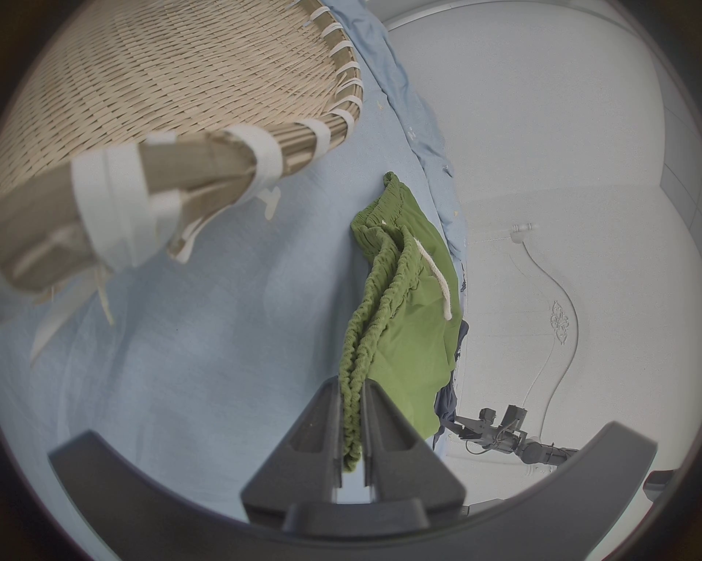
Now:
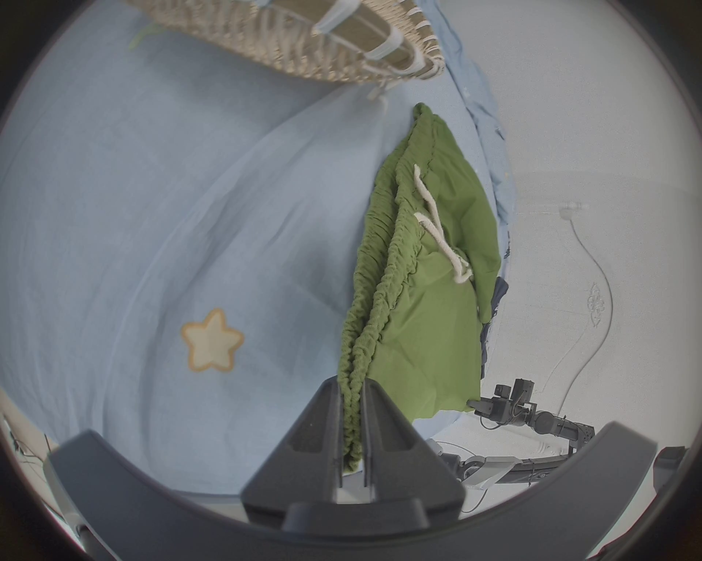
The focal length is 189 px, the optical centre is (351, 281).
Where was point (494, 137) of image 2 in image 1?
[441, 178]
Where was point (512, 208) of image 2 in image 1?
[464, 244]
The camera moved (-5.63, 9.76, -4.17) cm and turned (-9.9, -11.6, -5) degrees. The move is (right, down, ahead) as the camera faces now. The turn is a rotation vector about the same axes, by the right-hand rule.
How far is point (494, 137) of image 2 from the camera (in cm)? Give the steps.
Match in image 1: (441, 178)
Lens distortion: too large to triangulate
Estimated depth ≈ 46.3 cm
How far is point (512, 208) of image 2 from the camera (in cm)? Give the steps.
Match in image 1: (464, 244)
Lens distortion: too large to triangulate
Estimated depth ≈ 69.2 cm
